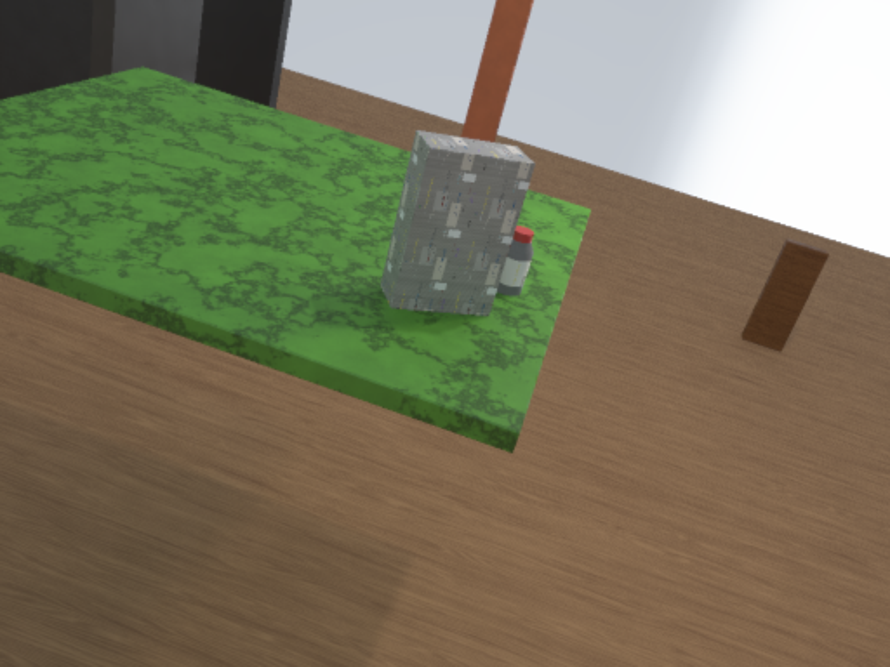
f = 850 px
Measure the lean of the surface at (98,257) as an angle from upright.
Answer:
90°
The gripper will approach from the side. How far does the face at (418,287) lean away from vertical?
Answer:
0°
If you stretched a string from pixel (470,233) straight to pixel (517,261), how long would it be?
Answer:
143 mm
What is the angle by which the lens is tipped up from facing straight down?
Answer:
63°
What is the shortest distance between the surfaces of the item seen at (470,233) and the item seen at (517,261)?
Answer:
42 mm
